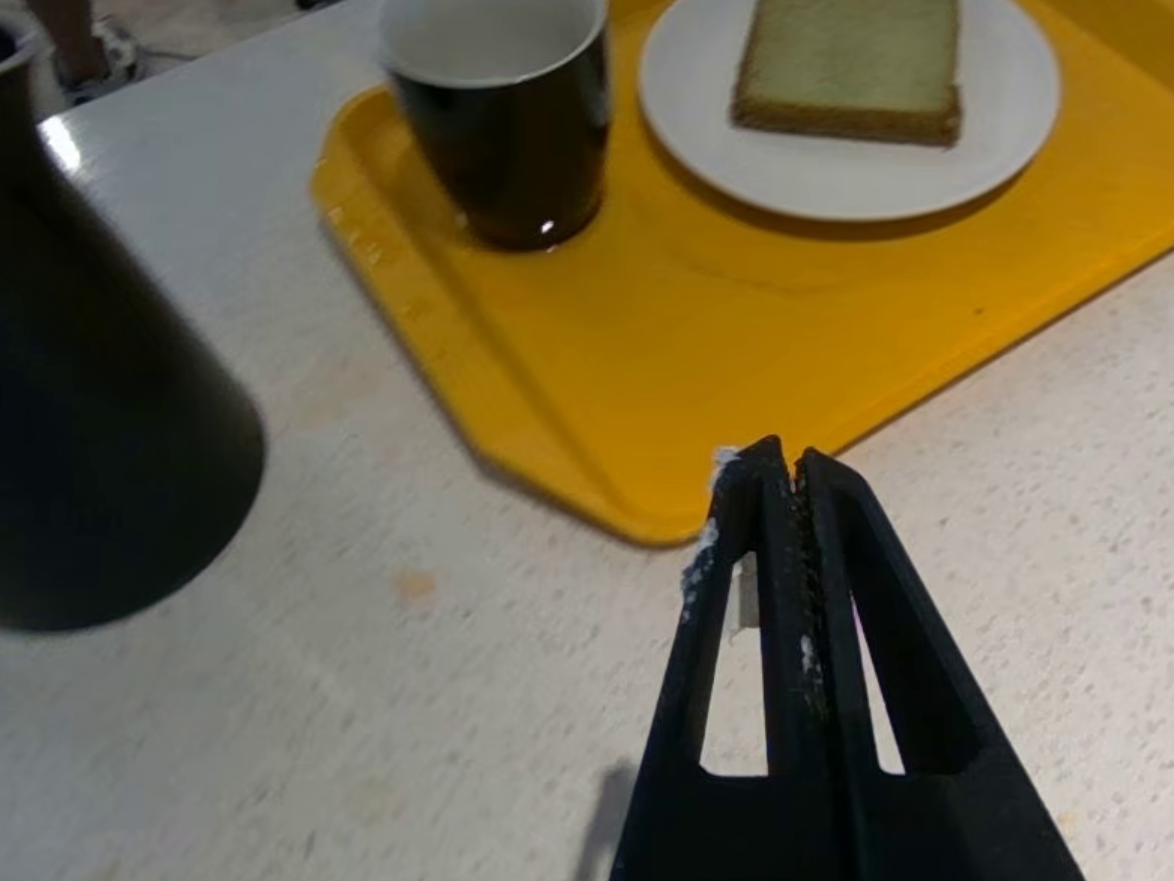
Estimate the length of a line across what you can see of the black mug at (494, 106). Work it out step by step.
Actual size ~ 8.2 cm
Endpoints: (402, 106), (609, 106)
Size in the image = 609 - 402 = 207 px
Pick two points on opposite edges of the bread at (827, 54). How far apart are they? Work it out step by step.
Actual size ~ 10.2 cm
Endpoints: (744, 54), (956, 54)
Size in the image = 956 - 744 = 212 px
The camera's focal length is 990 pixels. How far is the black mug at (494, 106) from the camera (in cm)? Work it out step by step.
Distance from the camera = focal length * actual size / size in the image = 990 * 8.2 / 207 = 39.2 cm
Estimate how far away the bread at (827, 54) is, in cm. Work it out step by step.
Distance from the camera = focal length * actual size / size in the image = 990 * 10.2 / 212 = 47.6 cm
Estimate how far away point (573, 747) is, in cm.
33.4
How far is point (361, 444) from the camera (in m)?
0.397
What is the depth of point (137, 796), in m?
0.327
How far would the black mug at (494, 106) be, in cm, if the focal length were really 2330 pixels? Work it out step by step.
Distance from the camera = focal length * actual size / size in the image = 2330 * 8.2 / 207 = 92.3 cm
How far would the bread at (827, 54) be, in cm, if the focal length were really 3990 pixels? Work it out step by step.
Distance from the camera = focal length * actual size / size in the image = 3990 * 10.2 / 212 = 192.0 cm
